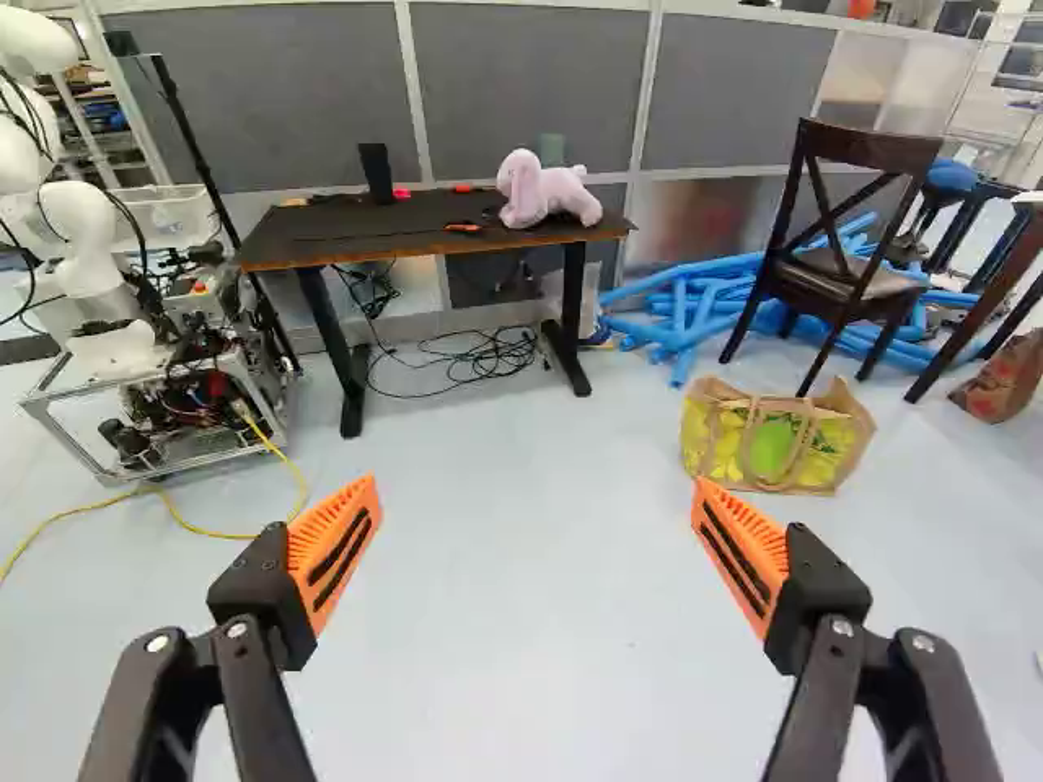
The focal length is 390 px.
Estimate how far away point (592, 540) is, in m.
1.096
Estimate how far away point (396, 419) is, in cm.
145.4
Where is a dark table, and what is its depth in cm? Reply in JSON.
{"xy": [391, 230], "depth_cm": 110.9}
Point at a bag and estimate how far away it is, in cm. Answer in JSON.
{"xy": [778, 435], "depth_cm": 118.0}
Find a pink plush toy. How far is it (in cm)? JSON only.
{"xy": [545, 191], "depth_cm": 109.4}
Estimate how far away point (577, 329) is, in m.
1.578
